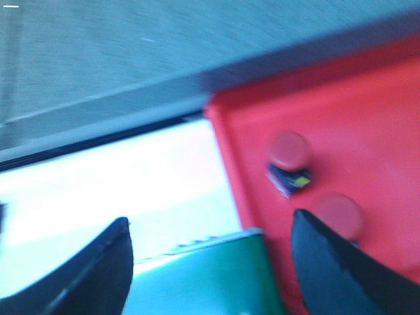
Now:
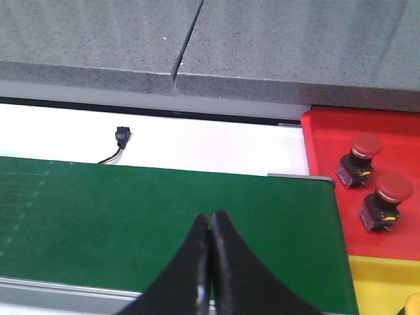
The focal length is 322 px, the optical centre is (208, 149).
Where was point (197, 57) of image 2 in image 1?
[32, 80]
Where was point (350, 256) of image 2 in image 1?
out of view
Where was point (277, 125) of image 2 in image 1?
[180, 121]
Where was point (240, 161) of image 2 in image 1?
[146, 197]
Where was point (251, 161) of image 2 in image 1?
[159, 193]
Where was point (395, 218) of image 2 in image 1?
hidden
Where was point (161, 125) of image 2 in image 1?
[36, 177]
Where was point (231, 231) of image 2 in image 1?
on the gripper
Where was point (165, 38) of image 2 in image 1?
out of view
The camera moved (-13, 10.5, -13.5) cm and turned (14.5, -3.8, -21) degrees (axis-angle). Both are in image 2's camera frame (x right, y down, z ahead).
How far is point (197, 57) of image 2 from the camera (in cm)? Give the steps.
In image 1: (32, 80)
Lens distortion: small
With the camera's turn undone = (32, 80) rotated by (-14.5, 3.8, 21) degrees = (84, 111)
Disparity in x = 84 - 197 = -113 px
Pixels from centre = 84 - 208 = -124 px
Depth = (focal length * move right - pixels from centre * move ahead) / disparity = (322 * (-13) - (-124) * (-13.5)) / (-113) = (-4186 - 1674) / (-113) = -5860 / (-113) = 51.9 cm
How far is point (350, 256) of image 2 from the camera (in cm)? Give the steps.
In image 1: out of view, so can't triangulate
Estimated depth ≈ 35.5 cm
